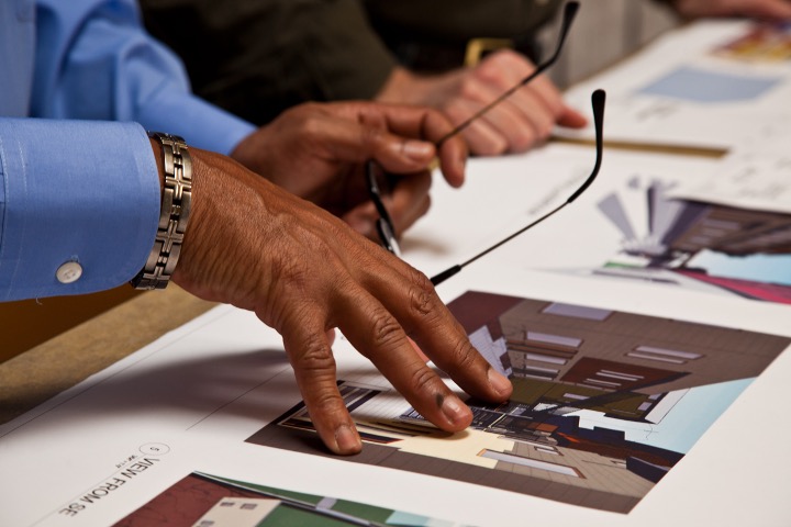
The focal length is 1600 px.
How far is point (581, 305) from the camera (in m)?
0.779
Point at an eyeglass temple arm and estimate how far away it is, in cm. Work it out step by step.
Location: (598, 125)
Edges: (439, 283), (604, 94)
Size in pixels = √((604 − 439)² + (283 − 94)²) = 251 px
Physical size ≈ 11.8 cm
Distance = focal length × physical size ÷ size in pixels = 1600 × 11.8 ÷ 251 = 75.2 cm
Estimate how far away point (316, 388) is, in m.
0.644
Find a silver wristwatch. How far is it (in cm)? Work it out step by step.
Location: (169, 213)
Edges: (157, 288), (180, 137)
Size in pixels = √((180 − 157)² + (288 − 137)²) = 153 px
Physical size ≈ 6.3 cm
Distance = focal length × physical size ÷ size in pixels = 1600 × 6.3 ÷ 153 = 65.9 cm
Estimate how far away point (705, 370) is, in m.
0.706
